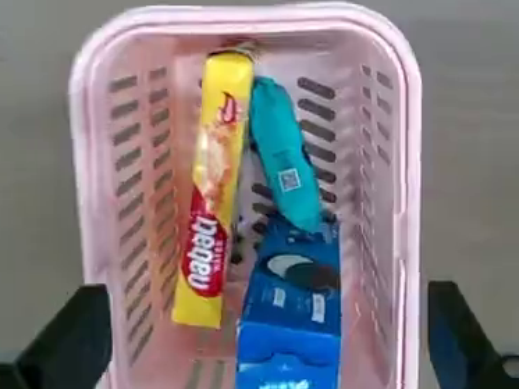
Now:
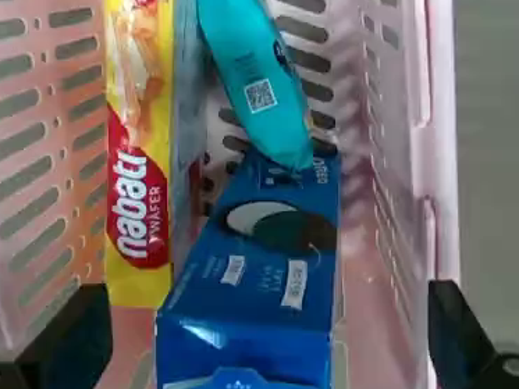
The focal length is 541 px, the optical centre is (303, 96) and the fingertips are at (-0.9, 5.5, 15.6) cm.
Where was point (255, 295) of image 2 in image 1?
[294, 313]
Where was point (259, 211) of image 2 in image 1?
[288, 261]
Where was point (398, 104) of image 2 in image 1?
[386, 199]
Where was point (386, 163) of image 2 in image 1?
[374, 232]
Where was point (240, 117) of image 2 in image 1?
[273, 193]
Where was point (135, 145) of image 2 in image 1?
[210, 212]
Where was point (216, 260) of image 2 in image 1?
[267, 291]
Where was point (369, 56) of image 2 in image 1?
[365, 156]
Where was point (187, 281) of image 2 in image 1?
[251, 303]
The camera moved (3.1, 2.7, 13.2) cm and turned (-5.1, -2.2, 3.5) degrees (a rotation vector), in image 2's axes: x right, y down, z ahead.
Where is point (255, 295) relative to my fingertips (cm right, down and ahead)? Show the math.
In image 1: (294, 313)
Lens distortion: small
Without the rotation = (294, 313) rotated by (5.1, 2.2, -3.5) degrees = (326, 259)
Parallax in x = 326 − 255 = 71 px
Pixels from centre = 326 − 303 = 23 px
Depth = (focal length × move right − pixels from centre × move ahead) / parallax = (541 × 3.1 − 23 × 13.2) / 71 = (1677.1 − 303.6) / 71 = 1373.5 / 71 = 19.3 cm
Right of the camera = (x − centre x) × depth / focal length = (255 − 303) × 19.3 / 541 = -1.7 cm
Down from the camera = (y − centre y) × depth / focal length = (295 − 96) × 19.3 / 541 = 7.1 cm
Offset = (right, down, depth) − fingertips = (-1.7, 7.1, 19.3) − (-0.9, 5.5, 15.6) = (-0.8, 1.6, 3.7) cm
Is that point where the fingertips would close? no
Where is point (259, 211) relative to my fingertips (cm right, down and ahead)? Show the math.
In image 1: (288, 261)
Lens distortion: small
Without the rotation = (288, 261) rotated by (5.1, 2.2, -3.5) degrees = (317, 210)
Parallax in x = 317 − 259 = 58 px
Pixels from centre = 317 − 303 = 14 px
Depth = (focal length × move right − pixels from centre × move ahead) / parallax = (541 × 3.1 − 14 × 13.2) / 58 = (1677.1 − 184.8) / 58 = 1492.3 / 58 = 25.7 cm
Right of the camera = (x − centre x) × depth / focal length = (259 − 303) × 25.7 / 541 = -2.1 cm
Down from the camera = (y − centre y) × depth / focal length = (211 − 96) × 25.7 / 541 = 5.5 cm
Offset = (right, down, depth) − fingertips = (-2.1, 5.5, 25.7) − (-0.9, 5.5, 15.6) = (-1.2, 0.0, 10.1) cm
Is that point where the fingertips would close? no
